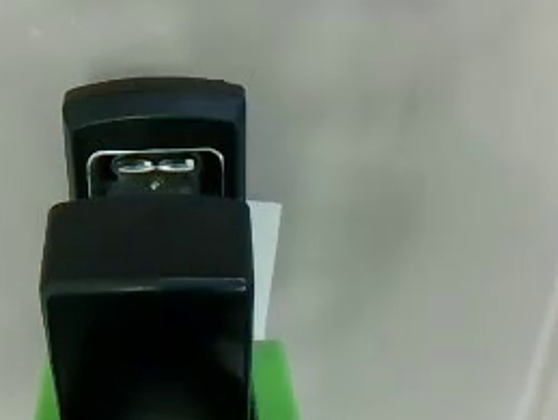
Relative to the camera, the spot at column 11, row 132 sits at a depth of 6.3in.
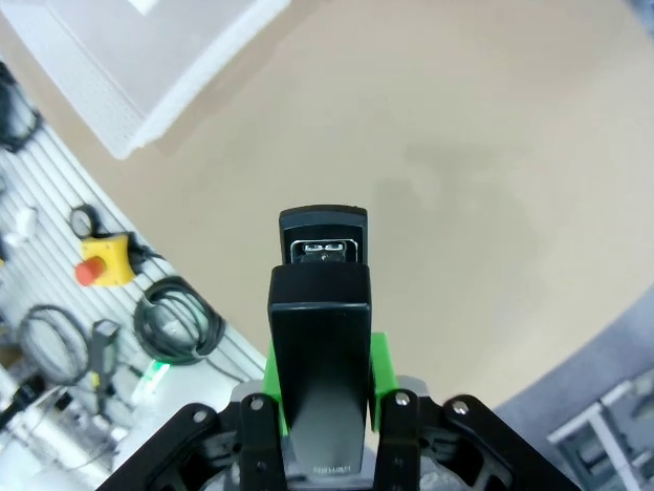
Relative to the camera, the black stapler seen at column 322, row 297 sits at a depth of 3.7in.
